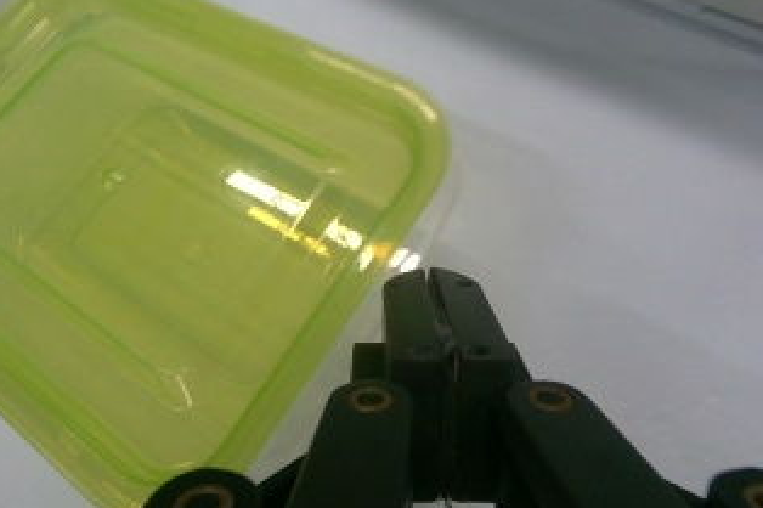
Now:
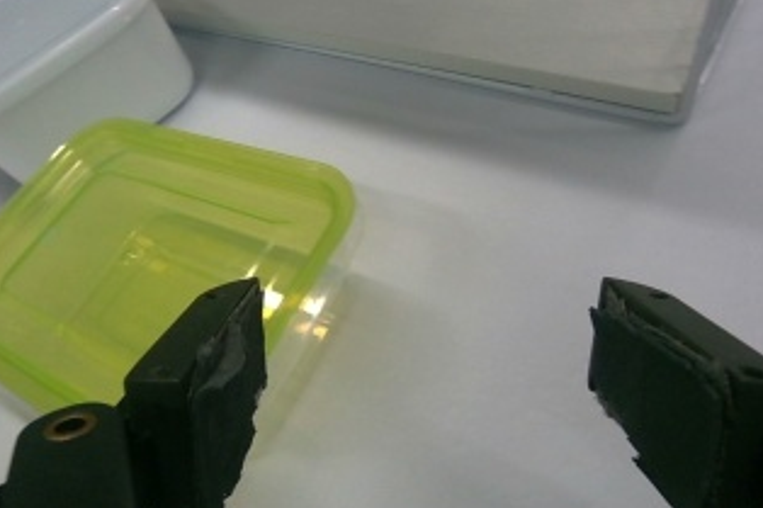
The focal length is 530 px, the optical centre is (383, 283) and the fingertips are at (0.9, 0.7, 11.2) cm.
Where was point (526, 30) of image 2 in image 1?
out of view
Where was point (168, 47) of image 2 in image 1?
out of view
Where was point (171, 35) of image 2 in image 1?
out of view
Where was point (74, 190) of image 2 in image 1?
[39, 60]
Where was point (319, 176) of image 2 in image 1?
[399, 101]
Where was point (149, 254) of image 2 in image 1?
[137, 159]
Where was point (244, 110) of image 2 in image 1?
out of view
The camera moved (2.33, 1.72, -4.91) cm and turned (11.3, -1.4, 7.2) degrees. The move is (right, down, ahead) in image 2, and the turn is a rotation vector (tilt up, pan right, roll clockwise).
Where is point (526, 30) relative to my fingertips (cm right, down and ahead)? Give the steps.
Match in image 1: out of view, so can't triangulate
Estimated depth ≈ 24.5 cm
Right of the camera = (x − centre x) × depth / focal length = (526 − 383) × 24.5 / 530 = 6.6 cm
Down from the camera = (y − centre y) × depth / focal length = (30 − 283) × 24.5 / 530 = -11.7 cm
From the fingertips = (right, down, depth) − fingertips = (6.6, -11.7, 24.5) − (0.9, 0.7, 11.2) = (5.7, -12.4, 13.3) cm
Would closing now pinch that exact spot? no
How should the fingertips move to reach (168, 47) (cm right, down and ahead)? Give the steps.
Match in image 1: out of view, so can't triangulate
Estimated depth ≈ 28.5 cm
Right of the camera = (x − centre x) × depth / focal length = (168 − 383) × 28.5 / 530 = -11.6 cm
Down from the camera = (y − centre y) × depth / focal length = (47 − 283) × 28.5 / 530 = -12.7 cm
From the fingertips = (right, down, depth) − fingertips = (-11.6, -12.7, 28.5) − (0.9, 0.7, 11.2) = (-12.5, -13.4, 17.3) cm
Would closing now pinch that exact spot? no
